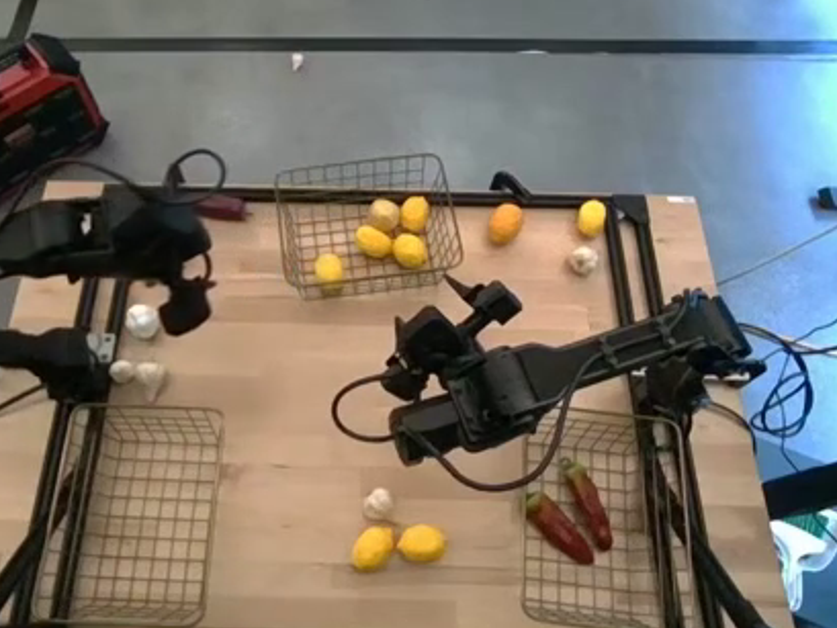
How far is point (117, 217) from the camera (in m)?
0.700
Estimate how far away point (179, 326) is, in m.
0.815
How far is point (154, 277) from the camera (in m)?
0.803
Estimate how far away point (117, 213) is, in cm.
70.1
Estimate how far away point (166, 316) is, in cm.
82.0
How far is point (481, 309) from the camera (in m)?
0.717
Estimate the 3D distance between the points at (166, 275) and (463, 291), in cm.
36.8
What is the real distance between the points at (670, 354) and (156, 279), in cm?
58.6
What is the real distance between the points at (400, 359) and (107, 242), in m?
0.337
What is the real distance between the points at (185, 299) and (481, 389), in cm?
39.2
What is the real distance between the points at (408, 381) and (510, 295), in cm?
15.2
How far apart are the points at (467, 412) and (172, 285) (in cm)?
41.0
